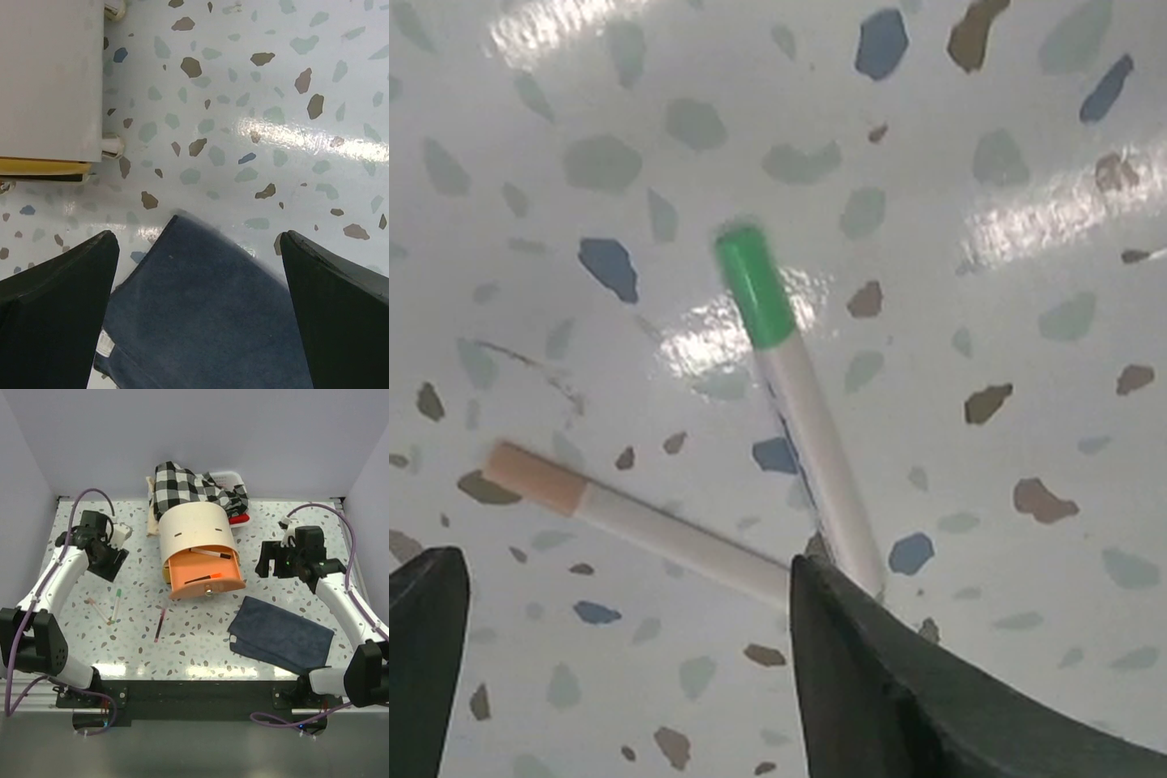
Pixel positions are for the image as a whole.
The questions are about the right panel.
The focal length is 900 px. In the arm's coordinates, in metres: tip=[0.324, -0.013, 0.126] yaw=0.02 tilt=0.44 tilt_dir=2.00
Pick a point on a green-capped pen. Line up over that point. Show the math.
Green-capped pen: at (799, 422)
Going straight down, the gripper lands at: (718, 329)
Offset right in the picture ≈ 0.024 m
Offset up in the picture ≈ -0.025 m
Picture right, in the arm's axes = (cos(yaw), sin(yaw)) = (cos(0.02), sin(0.02)) = (1.000, 0.020)
Picture up, in the arm's axes = (-sin(yaw), cos(yaw)) = (-0.020, 1.000)
Move = offset right × picture right + offset up × picture up = 0.024 × (1.000, 0.020) + (-0.025) × (-0.020, 1.000) = (0.025, -0.025) m
Target = tip + move = (0.324, -0.013) + (0.025, -0.025) = (0.349, -0.038) m
Length of the move = √(0.025² + (-0.025)²) = 0.035 m
Already lined up (within 0.02 m)? 0.035 ≥ 0.02, so no
